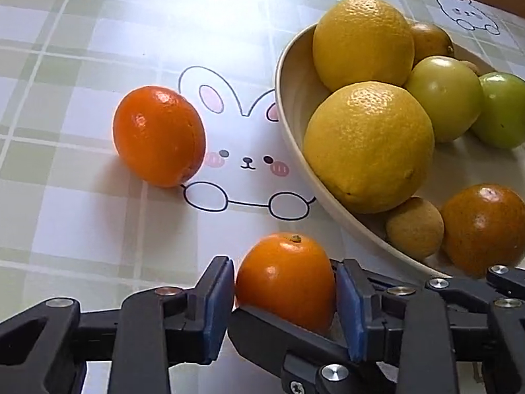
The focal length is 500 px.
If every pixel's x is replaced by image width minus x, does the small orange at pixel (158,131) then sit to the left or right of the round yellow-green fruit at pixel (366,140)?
Right
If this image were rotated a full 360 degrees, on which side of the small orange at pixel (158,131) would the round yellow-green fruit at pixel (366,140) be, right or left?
Right
